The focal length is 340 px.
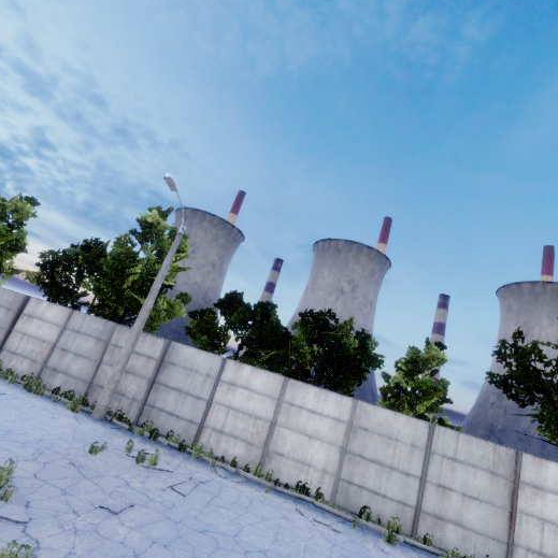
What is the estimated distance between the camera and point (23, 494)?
7622 mm

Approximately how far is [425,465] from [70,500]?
1085 cm

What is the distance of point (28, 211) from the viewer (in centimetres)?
2553

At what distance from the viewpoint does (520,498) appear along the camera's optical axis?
11479 millimetres

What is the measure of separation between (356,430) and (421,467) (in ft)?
8.33

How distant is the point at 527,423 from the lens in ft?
235

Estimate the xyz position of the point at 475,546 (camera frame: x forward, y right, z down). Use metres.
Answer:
(11.38, 6.54, 8.85)

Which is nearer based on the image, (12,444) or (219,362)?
(12,444)

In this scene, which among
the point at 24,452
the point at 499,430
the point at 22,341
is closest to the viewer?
the point at 24,452

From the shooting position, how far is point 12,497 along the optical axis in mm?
7377

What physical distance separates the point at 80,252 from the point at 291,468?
19.7 meters

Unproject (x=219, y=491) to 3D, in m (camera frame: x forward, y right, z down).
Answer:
(10.89, -1.75, 6.46)

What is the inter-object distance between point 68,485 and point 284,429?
7568 mm

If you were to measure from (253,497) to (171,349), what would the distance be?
7393 mm

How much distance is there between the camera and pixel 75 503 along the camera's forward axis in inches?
309

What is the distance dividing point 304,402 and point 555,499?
8959 millimetres

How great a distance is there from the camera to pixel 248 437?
1421 cm

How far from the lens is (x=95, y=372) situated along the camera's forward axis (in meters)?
16.7

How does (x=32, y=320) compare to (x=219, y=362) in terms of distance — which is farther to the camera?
(x=32, y=320)

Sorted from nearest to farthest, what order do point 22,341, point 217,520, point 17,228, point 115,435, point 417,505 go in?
point 217,520 → point 417,505 → point 115,435 → point 22,341 → point 17,228

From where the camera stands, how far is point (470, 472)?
11961mm

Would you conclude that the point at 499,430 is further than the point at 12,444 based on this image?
Yes

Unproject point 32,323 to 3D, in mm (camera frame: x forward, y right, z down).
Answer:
(18456, -12432, 2231)
